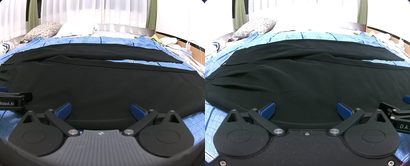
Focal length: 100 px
**Question:** How far off is the floral pillow at (254, 26) from whoever took this picture in cm? Round it.
**Answer:** 87

**Question:** How long would a straight line from the blue checked bedsheet at (294, 35) to the floral pillow at (254, 26) be in cm? Round it.
**Answer:** 67

**Question:** Estimate the depth separation of the blue checked bedsheet at (294, 35) relative to the point at (226, 75). (Unit: cm) Round it.
**Answer:** 40

**Question:** Can you tell how far the point at (266, 5) is from the camera in cm? Round it.
**Answer:** 118

**Question:** Quick one: depth of the point at (337, 29) in cm? Round it.
**Answer:** 113

**Question:** Looking at this photo, is the point at (274, 19) or the point at (313, 39) farther from where the picture was taken?
**Answer:** point at (274, 19)

